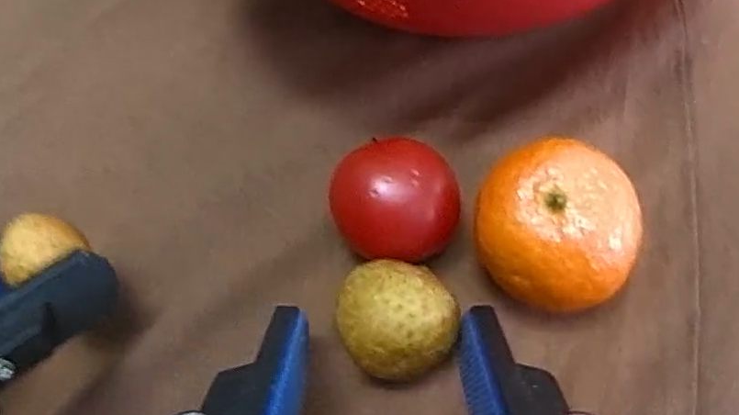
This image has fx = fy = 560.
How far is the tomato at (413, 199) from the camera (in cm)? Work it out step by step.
Actual span ~ 3.2 cm
Edge pixels: (329, 199), (460, 199)
Span in the image = 460 - 329 = 131 px
Distance = focal length * actual span / span in the image = 560 * 3.2 / 131 = 13.7 cm
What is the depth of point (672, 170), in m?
0.145
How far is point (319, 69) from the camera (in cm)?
18.5
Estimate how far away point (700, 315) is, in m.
0.123
